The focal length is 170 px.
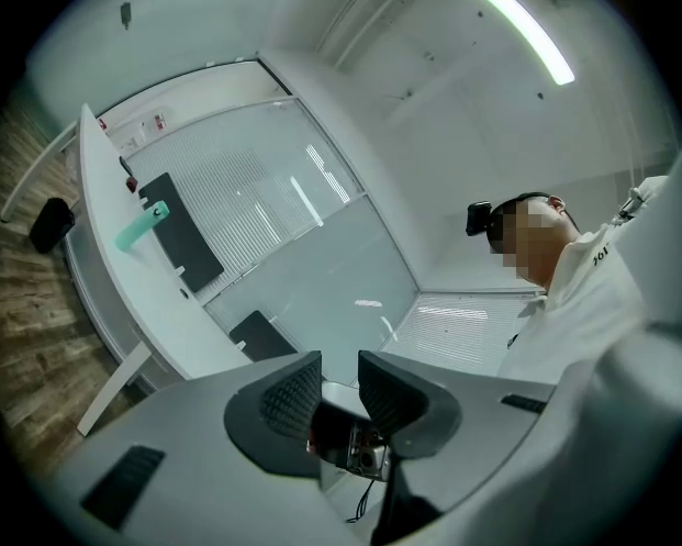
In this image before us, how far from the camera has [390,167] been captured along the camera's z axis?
68.02 inches

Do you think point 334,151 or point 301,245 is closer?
point 301,245

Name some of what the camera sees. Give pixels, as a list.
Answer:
- ceiling (454,92)

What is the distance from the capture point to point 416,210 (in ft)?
6.249

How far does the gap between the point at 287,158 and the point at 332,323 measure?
54.32 inches

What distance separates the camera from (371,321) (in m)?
1.466

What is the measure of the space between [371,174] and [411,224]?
734 millimetres

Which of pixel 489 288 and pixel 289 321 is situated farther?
pixel 489 288

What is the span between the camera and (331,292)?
128.1 cm

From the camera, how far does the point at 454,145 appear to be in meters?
1.595

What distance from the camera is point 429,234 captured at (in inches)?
79.41

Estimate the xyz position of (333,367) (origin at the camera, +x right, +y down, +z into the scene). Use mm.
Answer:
(-63, 768, 1241)

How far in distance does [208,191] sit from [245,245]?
1.528ft

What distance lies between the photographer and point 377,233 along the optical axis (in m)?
1.570

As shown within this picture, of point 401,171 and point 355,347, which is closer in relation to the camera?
point 355,347

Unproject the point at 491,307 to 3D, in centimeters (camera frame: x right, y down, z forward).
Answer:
(129.3, 29.5, 112.4)

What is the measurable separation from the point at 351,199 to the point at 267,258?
3.004 feet

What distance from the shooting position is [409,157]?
1.904 metres
